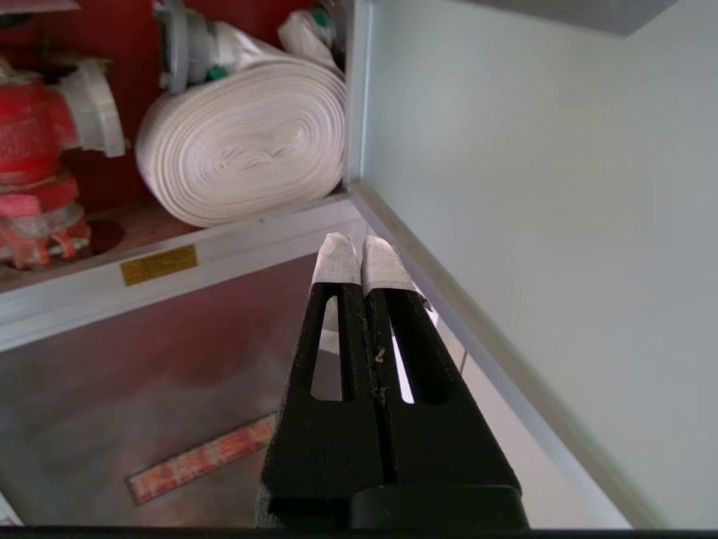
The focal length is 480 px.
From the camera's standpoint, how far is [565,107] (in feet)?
1.105

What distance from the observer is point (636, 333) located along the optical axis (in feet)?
1.056

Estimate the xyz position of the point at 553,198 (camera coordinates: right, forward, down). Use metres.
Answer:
(0.141, 0.365, -0.052)

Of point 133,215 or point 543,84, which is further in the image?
point 133,215

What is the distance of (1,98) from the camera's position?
44.2 cm

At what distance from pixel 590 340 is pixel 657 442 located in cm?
7.5

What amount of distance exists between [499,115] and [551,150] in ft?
0.207

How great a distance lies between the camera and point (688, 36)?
25.7 cm

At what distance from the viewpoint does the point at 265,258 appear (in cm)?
66.9

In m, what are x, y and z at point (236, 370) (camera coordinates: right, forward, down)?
(-0.197, 0.760, 0.162)

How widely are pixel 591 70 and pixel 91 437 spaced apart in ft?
2.418

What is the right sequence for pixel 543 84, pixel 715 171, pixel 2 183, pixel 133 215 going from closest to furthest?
1. pixel 715 171
2. pixel 543 84
3. pixel 2 183
4. pixel 133 215

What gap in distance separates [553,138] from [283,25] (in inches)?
17.28

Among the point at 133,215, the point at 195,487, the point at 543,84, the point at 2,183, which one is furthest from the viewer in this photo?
the point at 195,487

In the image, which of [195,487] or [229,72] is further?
[195,487]

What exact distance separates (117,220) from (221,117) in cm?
21.3

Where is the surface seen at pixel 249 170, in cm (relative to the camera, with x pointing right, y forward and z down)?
(-14.6, 62.8, -13.1)

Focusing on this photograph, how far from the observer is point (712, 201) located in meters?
0.263

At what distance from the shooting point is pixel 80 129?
50.2 cm

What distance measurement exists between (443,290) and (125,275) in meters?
0.372

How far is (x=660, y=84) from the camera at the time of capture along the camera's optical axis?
0.903ft

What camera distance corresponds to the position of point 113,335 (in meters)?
0.598
